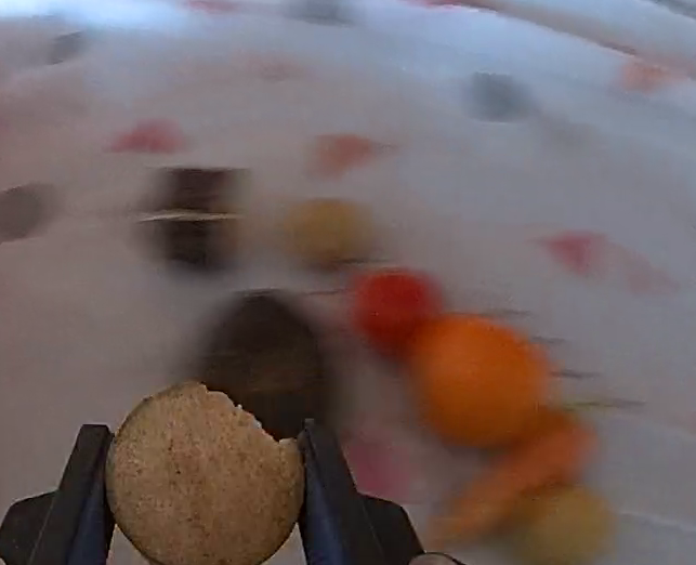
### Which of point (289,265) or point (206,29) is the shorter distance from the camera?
Going with point (289,265).

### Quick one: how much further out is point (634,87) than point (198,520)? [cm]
It's 19.0 centimetres farther away.

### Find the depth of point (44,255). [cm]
That's 22.9 centimetres.

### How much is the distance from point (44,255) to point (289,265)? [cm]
About 9.1 centimetres apart.

